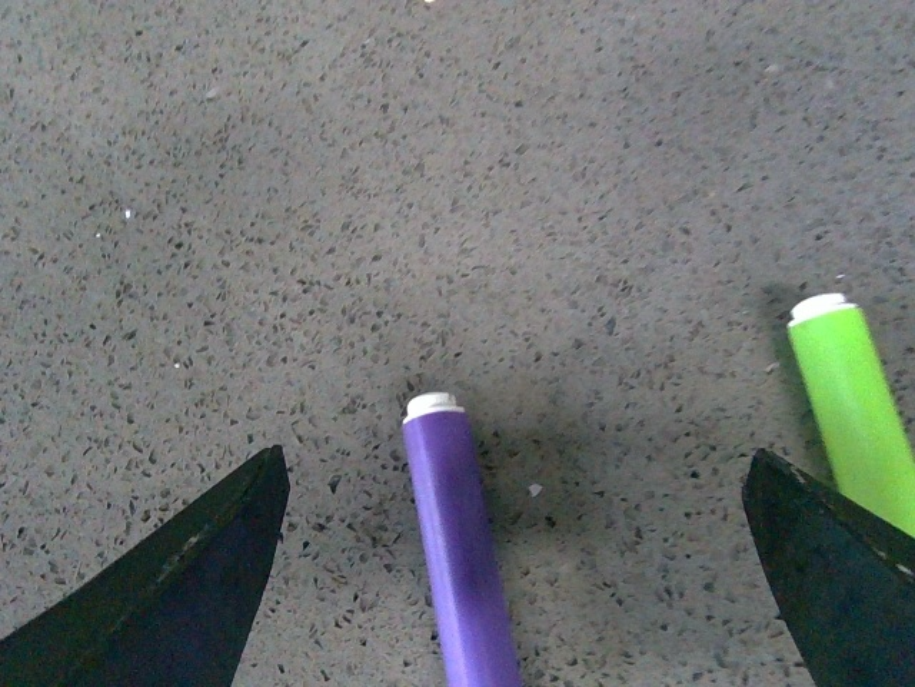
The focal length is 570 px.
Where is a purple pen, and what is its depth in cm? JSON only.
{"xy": [472, 614], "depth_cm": 11.9}
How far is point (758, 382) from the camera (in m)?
0.138
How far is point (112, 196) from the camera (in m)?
0.175
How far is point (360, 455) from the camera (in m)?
0.141
